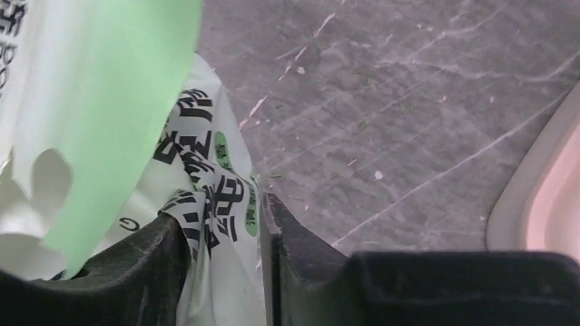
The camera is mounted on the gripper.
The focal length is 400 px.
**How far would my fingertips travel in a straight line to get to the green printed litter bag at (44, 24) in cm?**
8.5

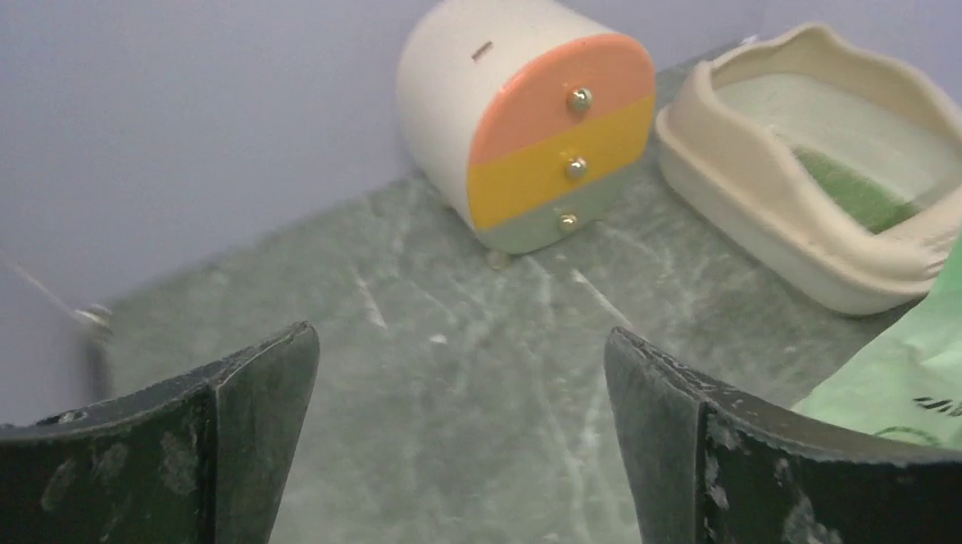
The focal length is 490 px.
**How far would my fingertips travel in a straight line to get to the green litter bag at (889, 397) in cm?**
22.4

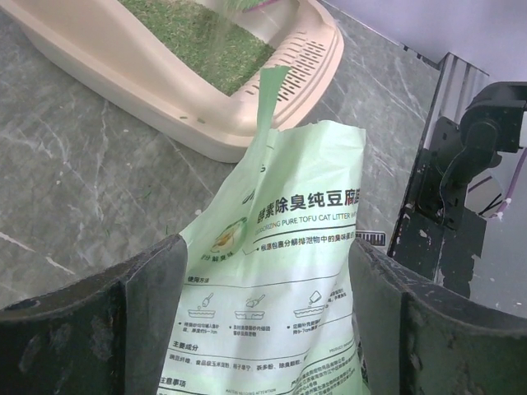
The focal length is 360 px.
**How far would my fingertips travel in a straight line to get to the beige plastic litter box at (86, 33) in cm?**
30.5

